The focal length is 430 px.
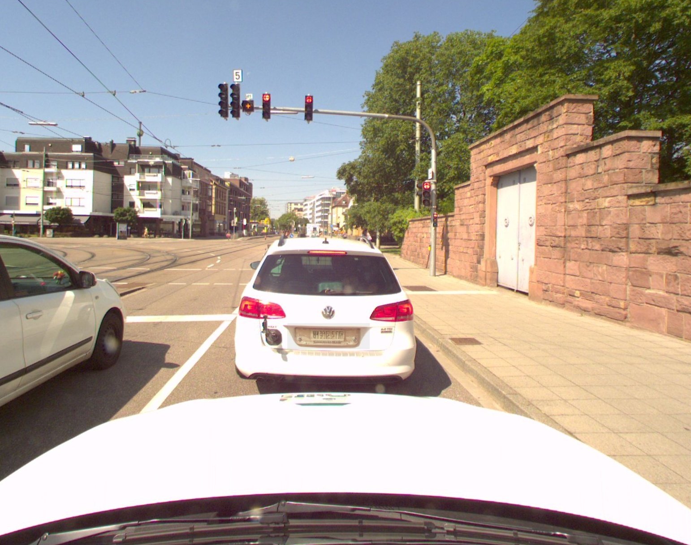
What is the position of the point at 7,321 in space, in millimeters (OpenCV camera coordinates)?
(-2512, 363, 3073)

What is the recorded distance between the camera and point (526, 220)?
10275 mm

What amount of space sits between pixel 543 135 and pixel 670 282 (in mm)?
3985

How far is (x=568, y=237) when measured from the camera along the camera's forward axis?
26.9 ft

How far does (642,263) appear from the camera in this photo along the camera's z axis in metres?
6.53

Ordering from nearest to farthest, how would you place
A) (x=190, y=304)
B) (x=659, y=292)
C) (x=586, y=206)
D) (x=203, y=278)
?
(x=659, y=292), (x=586, y=206), (x=190, y=304), (x=203, y=278)

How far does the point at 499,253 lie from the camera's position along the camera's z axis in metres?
11.7

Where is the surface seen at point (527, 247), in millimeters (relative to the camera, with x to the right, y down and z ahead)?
(4071, -600, 10224)

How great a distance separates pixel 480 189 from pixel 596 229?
501 cm

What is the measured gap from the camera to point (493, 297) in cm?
985

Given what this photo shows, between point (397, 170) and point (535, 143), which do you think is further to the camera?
point (397, 170)

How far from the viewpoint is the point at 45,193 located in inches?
2385

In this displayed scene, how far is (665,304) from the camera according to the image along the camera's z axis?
616 cm

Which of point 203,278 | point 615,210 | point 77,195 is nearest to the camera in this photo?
point 615,210

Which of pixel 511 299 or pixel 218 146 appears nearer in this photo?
pixel 511 299

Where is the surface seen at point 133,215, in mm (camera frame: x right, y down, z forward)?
(-32279, -8448, 62980)

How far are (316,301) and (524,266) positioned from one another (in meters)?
7.95

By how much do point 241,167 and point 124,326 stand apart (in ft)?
75.7

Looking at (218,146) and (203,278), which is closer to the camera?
(203,278)

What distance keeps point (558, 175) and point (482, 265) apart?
13.3 feet

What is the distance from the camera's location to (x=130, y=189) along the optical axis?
67.3 meters

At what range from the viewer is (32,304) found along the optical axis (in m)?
3.35

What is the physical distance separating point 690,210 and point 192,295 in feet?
29.2
